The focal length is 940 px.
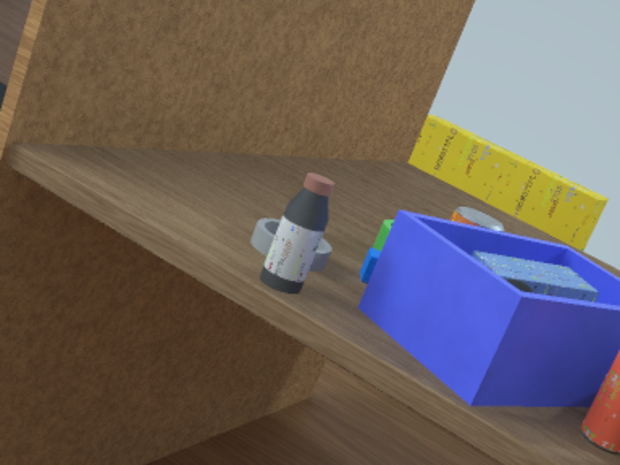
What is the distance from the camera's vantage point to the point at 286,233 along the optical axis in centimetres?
98.3

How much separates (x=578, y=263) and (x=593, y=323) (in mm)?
227

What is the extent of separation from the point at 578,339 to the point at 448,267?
0.512ft

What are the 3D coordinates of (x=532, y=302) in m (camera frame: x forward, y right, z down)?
(0.867, 0.209, 0.066)

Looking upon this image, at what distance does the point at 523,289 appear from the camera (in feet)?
3.080

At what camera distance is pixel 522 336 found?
0.882 m

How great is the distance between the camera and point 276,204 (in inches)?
52.16

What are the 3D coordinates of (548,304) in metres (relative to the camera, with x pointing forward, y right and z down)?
(0.882, 0.229, 0.069)

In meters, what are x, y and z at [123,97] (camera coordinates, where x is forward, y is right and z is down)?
(1.260, -0.236, -0.172)

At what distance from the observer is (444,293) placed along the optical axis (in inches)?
36.78

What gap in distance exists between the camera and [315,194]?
0.977 metres

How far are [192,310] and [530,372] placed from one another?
2.729 feet

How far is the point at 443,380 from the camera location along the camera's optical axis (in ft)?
3.016

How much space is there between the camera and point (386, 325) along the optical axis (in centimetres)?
99.6

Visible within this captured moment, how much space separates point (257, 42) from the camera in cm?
143.9
